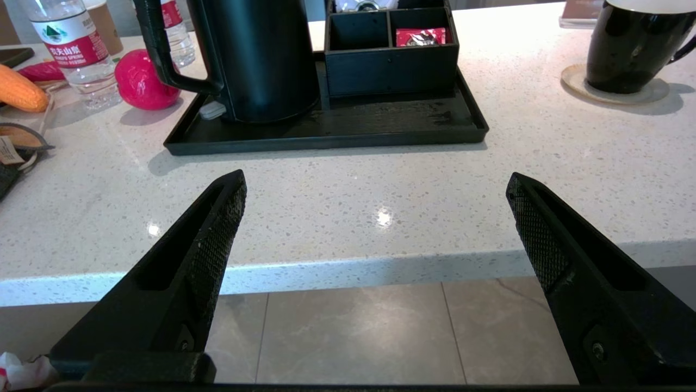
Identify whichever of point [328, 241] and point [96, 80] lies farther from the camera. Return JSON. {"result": "point [96, 80]"}
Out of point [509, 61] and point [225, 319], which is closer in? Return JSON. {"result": "point [509, 61]"}
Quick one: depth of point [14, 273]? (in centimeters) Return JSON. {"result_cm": 27.7}
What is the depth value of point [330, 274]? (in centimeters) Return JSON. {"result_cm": 28.3}
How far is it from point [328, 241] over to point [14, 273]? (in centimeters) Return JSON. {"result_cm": 25.0}
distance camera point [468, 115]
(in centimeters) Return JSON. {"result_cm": 41.6}
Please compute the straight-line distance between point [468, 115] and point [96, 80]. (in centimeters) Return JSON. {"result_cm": 46.9}
